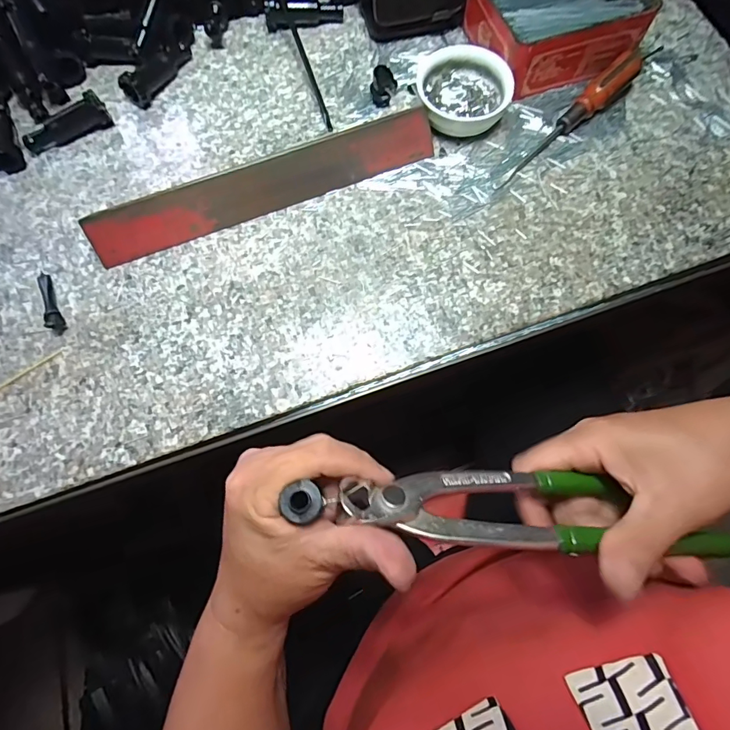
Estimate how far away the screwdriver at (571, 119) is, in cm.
35.0
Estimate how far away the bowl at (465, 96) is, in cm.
36.1
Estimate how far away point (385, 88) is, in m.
0.358
